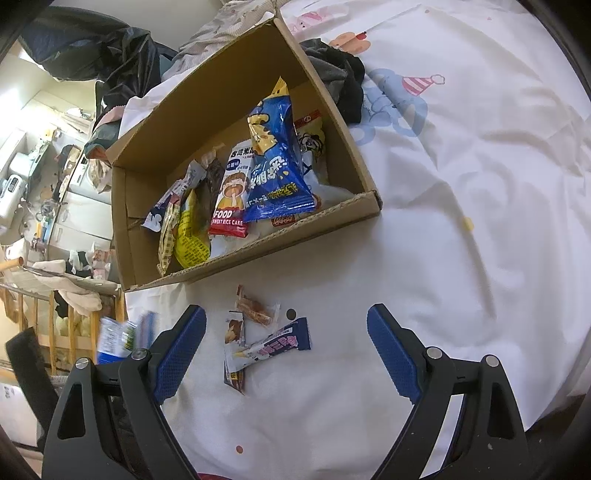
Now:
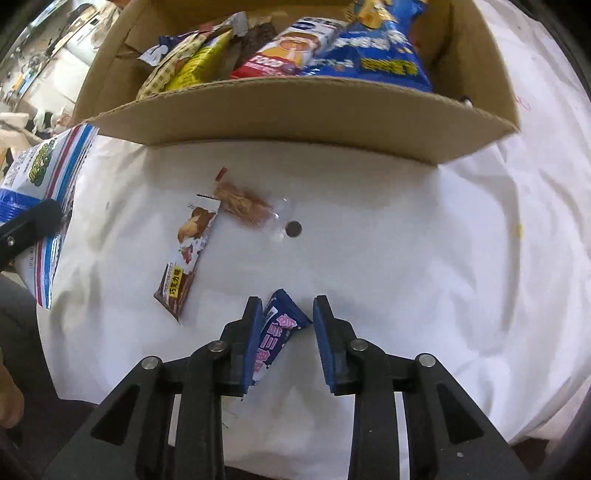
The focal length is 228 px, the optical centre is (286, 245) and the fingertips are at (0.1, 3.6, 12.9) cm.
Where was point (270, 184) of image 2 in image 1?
[268, 289]
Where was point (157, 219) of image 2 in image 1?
[210, 333]
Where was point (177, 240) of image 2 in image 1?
[226, 344]
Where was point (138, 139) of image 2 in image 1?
[175, 282]
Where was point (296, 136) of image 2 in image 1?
[273, 248]
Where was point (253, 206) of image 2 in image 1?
[258, 314]
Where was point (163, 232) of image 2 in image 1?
[217, 340]
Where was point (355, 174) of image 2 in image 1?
[318, 257]
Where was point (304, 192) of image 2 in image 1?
[290, 286]
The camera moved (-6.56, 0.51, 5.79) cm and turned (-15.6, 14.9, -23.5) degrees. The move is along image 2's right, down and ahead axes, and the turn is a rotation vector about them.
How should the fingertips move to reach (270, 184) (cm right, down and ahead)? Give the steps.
Same point in image 1: (268, 289)
Lens distortion: small
With the camera's turn undone = (268, 289) rotated by (15.6, -14.9, 23.5) degrees = (203, 205)
Shift in x = 203 − 270 = -67 px
Pixels from centre = 203 − 286 = -83 px
Depth = (focal length × move right − pixels from centre × move ahead) ÷ shift = (228 × (-6.56) − (-83) × 5.79) ÷ (-67) = (-1495.68 − (-480.57)) ÷ (-67) = -1015.11 ÷ (-67) = 15.2 cm
Right of the camera = (x − centre x) × depth ÷ focal length = (270 − 286) × 15.2 ÷ 228 = -1.1 cm
Down from the camera = (y − centre y) × depth ÷ focal length = (184 − 245) × 15.2 ÷ 228 = -4.1 cm
Offset = (right, down, depth) − fingertips = (-1.1, -4.1, 15.2) − (0.1, 3.6, 12.9) = (-1.2, -7.7, 2.3) cm
Would closing now pinch that exact spot? no
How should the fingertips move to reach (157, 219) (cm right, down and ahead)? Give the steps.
Same point in image 1: (210, 333)
Lens distortion: noticeable, but triangulation still works here
With the camera's turn undone = (210, 333) rotated by (15.6, -14.9, 23.5) degrees = (123, 223)
Shift in x = 123 − 157 = -34 px
Pixels from centre = 123 − 286 = -163 px
Depth = (focal length × move right − pixels from centre × move ahead) ÷ shift = (228 × (-6.56) − (-163) × 5.79) ÷ (-34) = (-1495.68 − (-943.77)) ÷ (-34) = -551.91 ÷ (-34) = 16.2 cm
Right of the camera ≈ -10.4 cm
Down from the camera ≈ -2.2 cm
Offset = (right, down, depth) − fingertips = (-10.4, -2.2, 16.2) − (0.1, 3.6, 12.9) = (-10.5, -5.8, 3.3) cm
Would closing now pinch that exact spot? no
